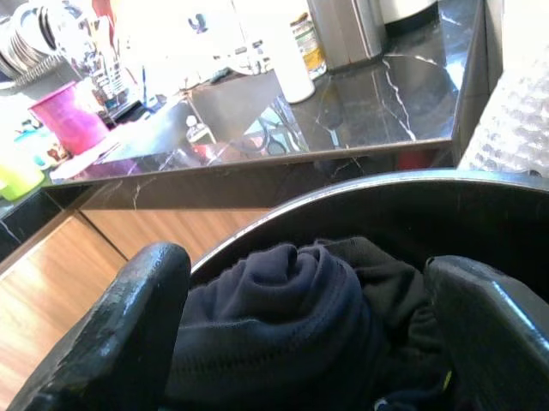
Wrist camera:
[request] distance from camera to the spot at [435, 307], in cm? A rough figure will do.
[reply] 10 cm
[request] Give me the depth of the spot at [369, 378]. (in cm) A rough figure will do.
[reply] 20 cm
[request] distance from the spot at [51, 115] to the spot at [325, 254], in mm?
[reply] 1103 mm
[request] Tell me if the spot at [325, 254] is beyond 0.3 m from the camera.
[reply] No
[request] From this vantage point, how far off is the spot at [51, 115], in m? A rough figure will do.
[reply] 1.01 m
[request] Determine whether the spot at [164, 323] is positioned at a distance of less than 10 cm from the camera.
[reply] Yes
